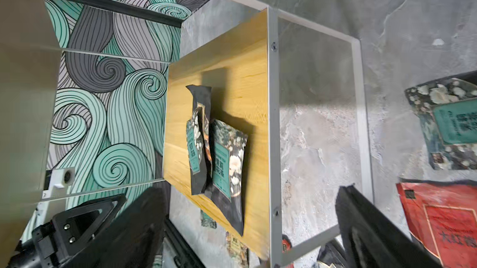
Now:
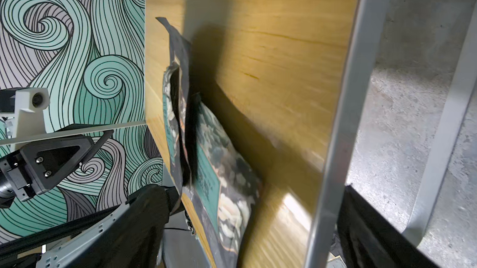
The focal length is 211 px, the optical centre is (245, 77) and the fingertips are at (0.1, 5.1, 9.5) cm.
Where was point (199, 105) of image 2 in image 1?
[215, 122]
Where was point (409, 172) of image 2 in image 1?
[354, 166]
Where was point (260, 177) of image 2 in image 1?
[247, 134]
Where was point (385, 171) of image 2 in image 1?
[342, 172]
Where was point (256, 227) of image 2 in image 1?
[248, 167]
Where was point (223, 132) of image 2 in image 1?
[228, 126]
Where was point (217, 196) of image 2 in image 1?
[228, 163]
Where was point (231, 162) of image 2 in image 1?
[233, 135]
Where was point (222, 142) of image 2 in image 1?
[228, 130]
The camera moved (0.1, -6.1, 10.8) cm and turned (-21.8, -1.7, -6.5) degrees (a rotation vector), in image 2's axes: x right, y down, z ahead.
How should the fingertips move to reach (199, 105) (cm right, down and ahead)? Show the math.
Match in image 1: (215, 122)
Lens distortion: small, but non-square pixels can throw off triangulation
Depth by eye: about 11.5 cm
Right of the camera = (x - centre x) * depth / focal length = (199 - 245) * 11.5 / 211 = -2.5 cm
Down from the camera = (y - centre y) * depth / focal length = (105 - 77) * 11.5 / 211 = 1.5 cm
Offset = (right, down, depth) - fingertips = (-2.5, 1.5, 11.5) - (0.1, 5.1, 9.5) = (-2.6, -3.6, 2.0) cm
Between the fingers? no
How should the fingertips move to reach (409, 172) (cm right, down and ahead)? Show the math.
Match in image 1: (354, 166)
Lens distortion: small
With the camera's turn undone = (354, 166) rotated by (21.8, 1.7, 6.5) degrees = (346, 93)
Shift in y = 93 - 172 = -79 px
Pixels from centre = 93 - 77 = 16 px
Depth = (focal length * move down - pixels from centre * move ahead) / shift = (211 * (-6.1) - 16 * 10.8) / (-79) = (-1287.1 - 172.8) / (-79) = -1459.9 / (-79) = 18.5 cm
Right of the camera: about 14.3 cm
Down from the camera: about 7.7 cm
Offset = (right, down, depth) - fingertips = (14.3, 7.7, 18.5) - (0.1, 5.1, 9.5) = (14.2, 2.6, 9.0) cm
Between the fingers? no
